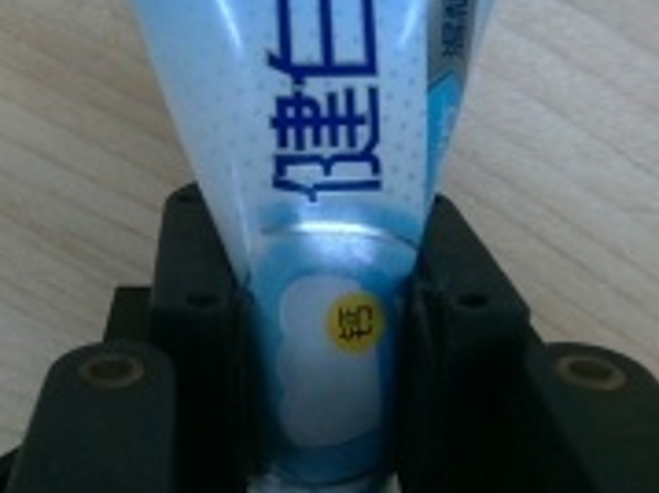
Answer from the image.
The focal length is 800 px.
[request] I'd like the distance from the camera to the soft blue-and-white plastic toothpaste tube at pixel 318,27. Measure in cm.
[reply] about 7.7 cm
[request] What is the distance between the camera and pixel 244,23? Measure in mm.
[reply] about 75 mm
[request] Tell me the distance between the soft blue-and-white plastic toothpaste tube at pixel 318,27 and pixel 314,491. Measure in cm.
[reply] about 4.9 cm
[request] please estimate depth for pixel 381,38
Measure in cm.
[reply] about 7.8 cm
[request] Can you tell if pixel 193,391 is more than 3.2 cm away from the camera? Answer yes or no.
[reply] yes
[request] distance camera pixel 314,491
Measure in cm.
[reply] about 8.9 cm
